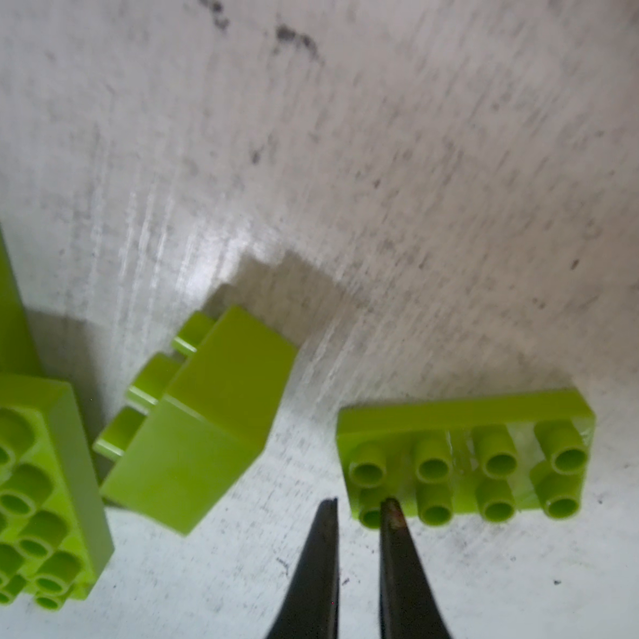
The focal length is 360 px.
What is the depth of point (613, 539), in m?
0.128
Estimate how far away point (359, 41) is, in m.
0.067
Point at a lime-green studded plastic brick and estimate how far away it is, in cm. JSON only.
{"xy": [494, 456], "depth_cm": 9.4}
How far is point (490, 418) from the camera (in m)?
0.092
